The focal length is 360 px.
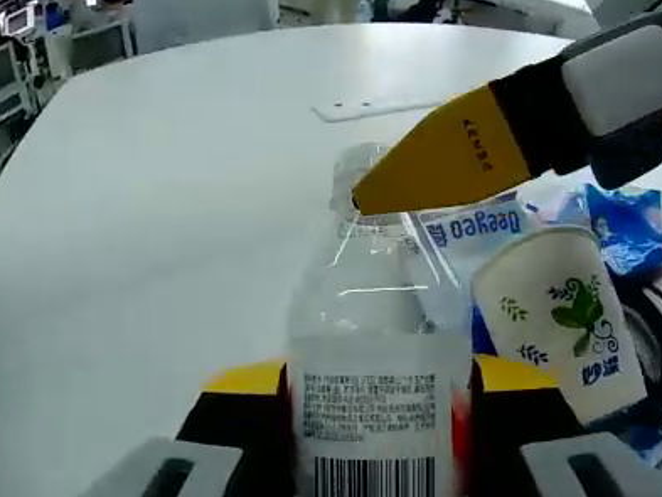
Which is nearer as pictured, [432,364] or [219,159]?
[432,364]

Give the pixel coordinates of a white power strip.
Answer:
[368, 108]

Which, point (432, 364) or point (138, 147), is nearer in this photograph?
point (432, 364)

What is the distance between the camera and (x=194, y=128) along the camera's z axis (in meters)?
0.37

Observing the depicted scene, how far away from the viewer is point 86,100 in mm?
485

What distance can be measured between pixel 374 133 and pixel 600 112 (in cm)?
30.6

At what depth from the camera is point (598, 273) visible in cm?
11.6

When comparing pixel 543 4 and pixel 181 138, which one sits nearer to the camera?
pixel 181 138

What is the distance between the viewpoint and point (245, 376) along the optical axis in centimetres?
9.8

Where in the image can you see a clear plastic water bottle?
[368, 369]

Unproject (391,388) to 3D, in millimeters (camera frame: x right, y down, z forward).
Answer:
(14, 34, 81)

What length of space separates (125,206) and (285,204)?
143mm

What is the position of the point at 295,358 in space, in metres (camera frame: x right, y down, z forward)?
(-0.010, 0.030, 0.093)

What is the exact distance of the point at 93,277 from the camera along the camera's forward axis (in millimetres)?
213

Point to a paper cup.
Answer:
(561, 327)

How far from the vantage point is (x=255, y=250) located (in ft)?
0.77

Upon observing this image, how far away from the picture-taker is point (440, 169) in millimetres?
89

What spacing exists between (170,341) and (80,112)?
49.3 cm

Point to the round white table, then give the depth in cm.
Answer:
[132, 235], 24.5 cm

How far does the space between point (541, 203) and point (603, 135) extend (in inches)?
8.96

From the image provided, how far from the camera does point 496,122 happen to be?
3.11 inches
